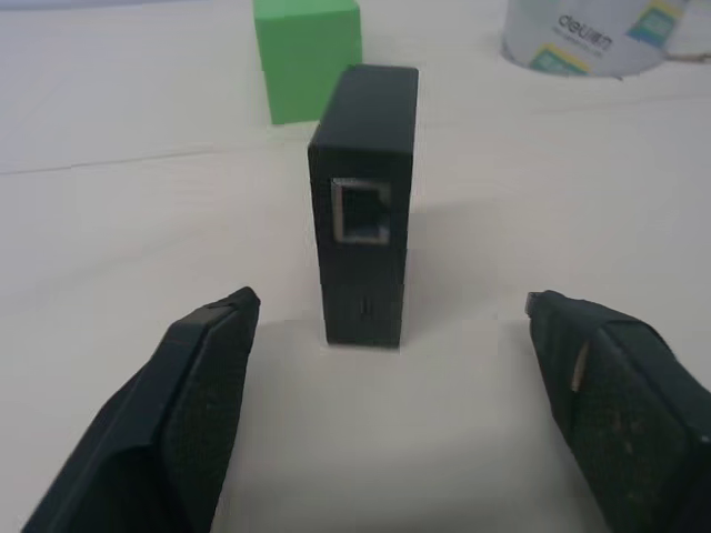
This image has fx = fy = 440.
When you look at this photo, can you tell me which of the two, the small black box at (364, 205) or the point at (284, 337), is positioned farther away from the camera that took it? That would be the point at (284, 337).
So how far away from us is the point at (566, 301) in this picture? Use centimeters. Close to 8.9 centimeters.
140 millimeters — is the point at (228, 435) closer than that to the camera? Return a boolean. True
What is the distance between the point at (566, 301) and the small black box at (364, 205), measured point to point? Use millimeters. Somewhere around 46 millimeters.
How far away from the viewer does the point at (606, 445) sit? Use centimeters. It's roughly 6.9 centimeters from the lens.
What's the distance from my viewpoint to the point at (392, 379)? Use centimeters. Roughly 10.4 centimeters.
